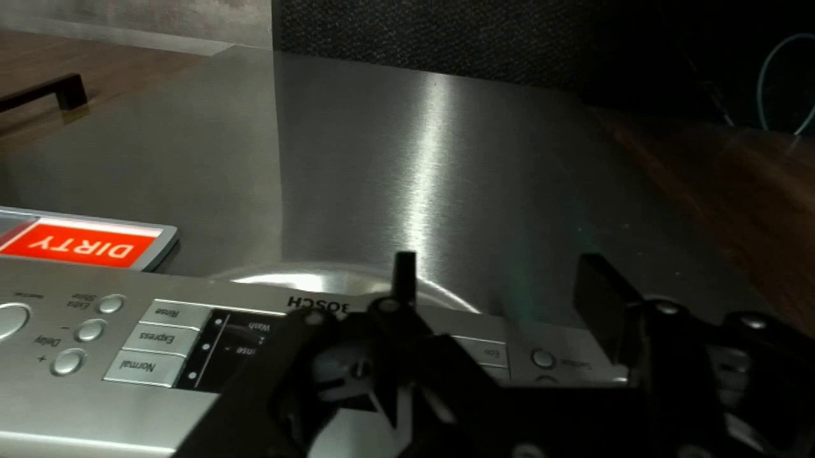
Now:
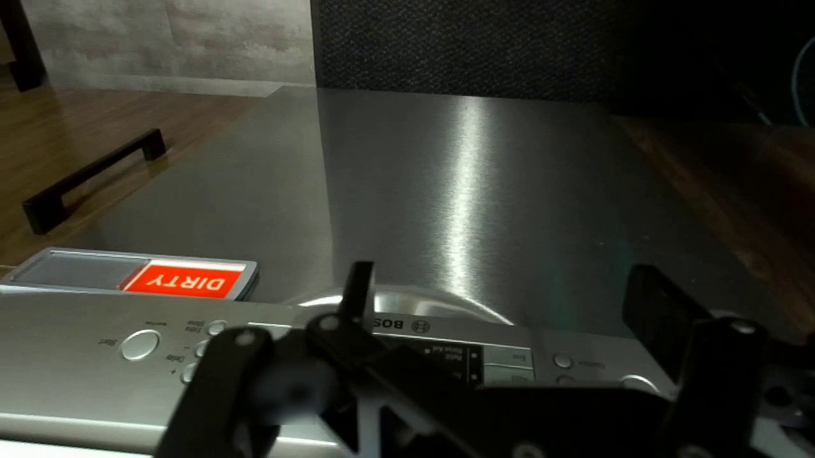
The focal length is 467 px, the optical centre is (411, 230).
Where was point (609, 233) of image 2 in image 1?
[586, 219]
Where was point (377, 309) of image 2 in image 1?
[323, 289]
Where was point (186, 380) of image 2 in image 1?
[60, 371]
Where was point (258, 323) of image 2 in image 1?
[168, 300]
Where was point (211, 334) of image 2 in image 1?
[103, 312]
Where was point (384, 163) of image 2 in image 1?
[343, 132]
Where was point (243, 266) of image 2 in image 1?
[159, 231]
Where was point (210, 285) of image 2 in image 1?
[113, 251]
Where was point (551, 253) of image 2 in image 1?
[525, 237]
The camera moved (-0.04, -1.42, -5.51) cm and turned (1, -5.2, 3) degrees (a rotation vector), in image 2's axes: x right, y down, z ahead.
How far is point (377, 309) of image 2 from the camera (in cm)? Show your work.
In image 1: (323, 289)
Lens distortion: small
With the camera's turn undone = (323, 289) rotated by (-1, 5.2, -3) degrees = (369, 300)
Shift in y = 300 - 309 = -9 px, too small to triangulate
Estimated depth ≈ 33.9 cm
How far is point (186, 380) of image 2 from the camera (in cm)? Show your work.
In image 1: (60, 371)
Lens distortion: small
With the camera's turn undone = (60, 371) rotated by (-1, 5.2, -3) degrees = (128, 387)
Shift in x = 128 - 186 = -58 px
Pixels from centre = 128 - 411 = -283 px
Depth = (focal length * move right - pixels from centre * move ahead) / shift = (467 * (-0.04) - (-283) * (-5.51)) / (-58) = (-18.68 - 1559.33) / (-58) = -1578.01 / (-58) = 27.2 cm
